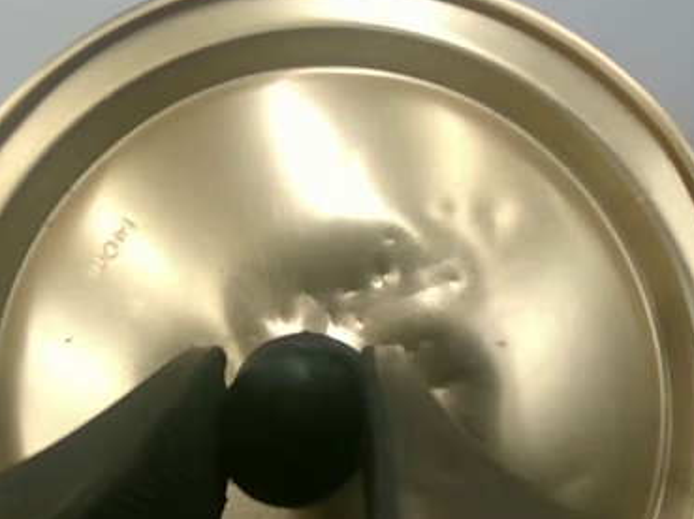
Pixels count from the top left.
- the surface at (x=10, y=59)/the surface at (x=301, y=440) farther from lens: The surface at (x=10, y=59).
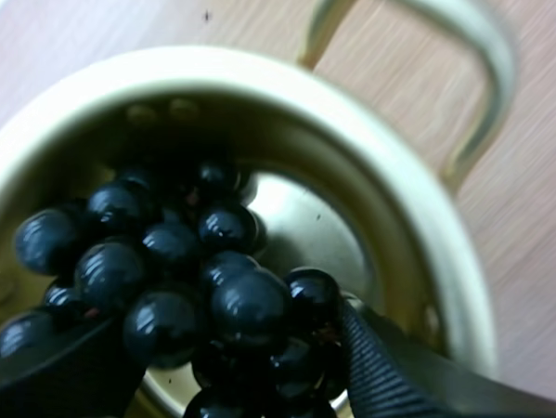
- the surface at (x=32, y=360)/the surface at (x=510, y=53) farther from lens: The surface at (x=510, y=53).
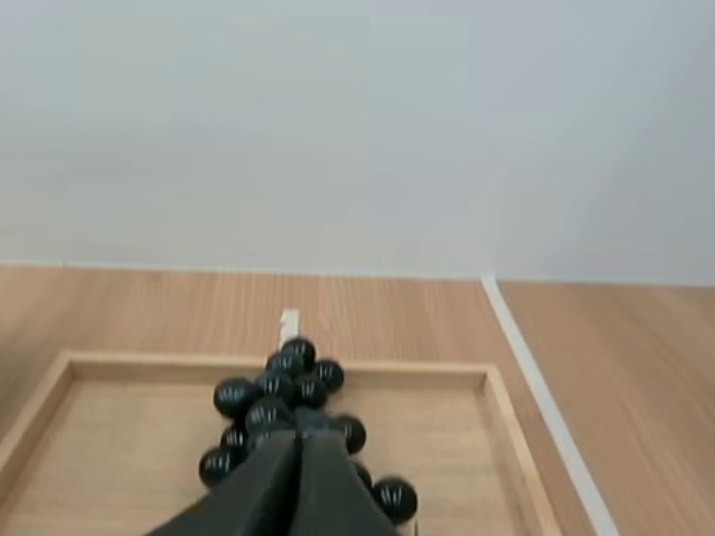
- the grapes @ (x=280, y=403)/the surface at (x=254, y=373) farther from lens: The surface at (x=254, y=373).
